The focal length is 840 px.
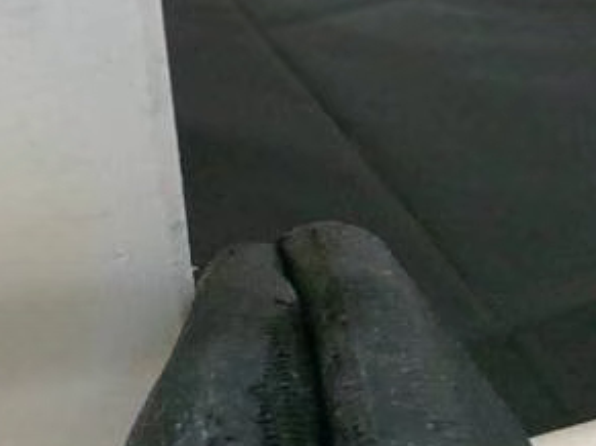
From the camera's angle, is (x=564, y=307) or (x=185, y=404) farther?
(x=564, y=307)

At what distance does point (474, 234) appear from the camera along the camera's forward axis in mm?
277

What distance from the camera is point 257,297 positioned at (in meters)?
0.077

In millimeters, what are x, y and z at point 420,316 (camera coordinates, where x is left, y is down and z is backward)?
(-11, 8, -74)

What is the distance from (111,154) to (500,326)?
7.73 inches

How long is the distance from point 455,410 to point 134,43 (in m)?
0.039

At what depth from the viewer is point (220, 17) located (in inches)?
16.25

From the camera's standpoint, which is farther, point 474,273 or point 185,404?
point 474,273

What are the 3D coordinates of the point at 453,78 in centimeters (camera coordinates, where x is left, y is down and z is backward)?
(-6.6, -6.1, -35.3)

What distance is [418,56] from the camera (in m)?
0.370

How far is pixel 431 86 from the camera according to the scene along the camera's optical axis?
1.149 ft

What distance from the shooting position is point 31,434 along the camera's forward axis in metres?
0.092

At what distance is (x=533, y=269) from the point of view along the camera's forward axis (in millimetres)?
263

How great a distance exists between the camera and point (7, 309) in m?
0.081

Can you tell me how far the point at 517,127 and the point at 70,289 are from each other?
268 mm

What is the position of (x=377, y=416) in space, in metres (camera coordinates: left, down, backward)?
(-0.006, 0.014, -0.062)

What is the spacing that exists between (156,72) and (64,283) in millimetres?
23

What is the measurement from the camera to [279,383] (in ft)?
0.219

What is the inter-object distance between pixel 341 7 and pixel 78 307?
1.156ft
